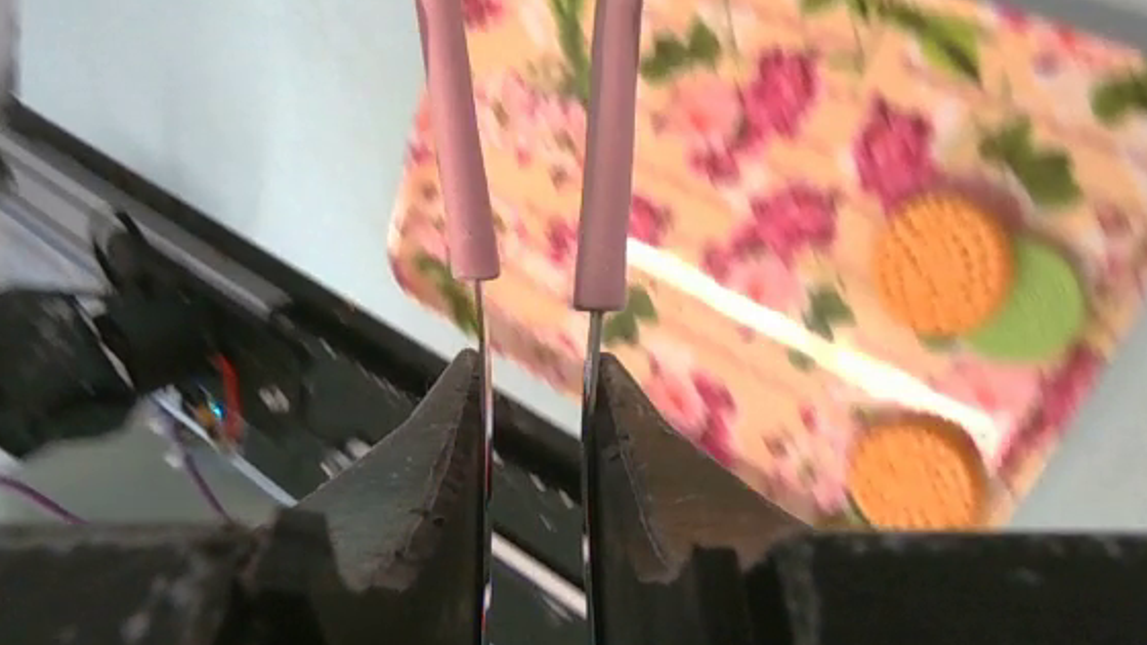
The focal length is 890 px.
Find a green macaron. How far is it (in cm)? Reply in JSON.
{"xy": [1031, 332], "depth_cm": 29.7}
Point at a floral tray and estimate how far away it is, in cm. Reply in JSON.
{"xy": [851, 87], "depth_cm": 32.2}
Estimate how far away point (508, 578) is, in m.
0.471
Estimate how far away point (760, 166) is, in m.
0.346
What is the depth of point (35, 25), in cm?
61.6
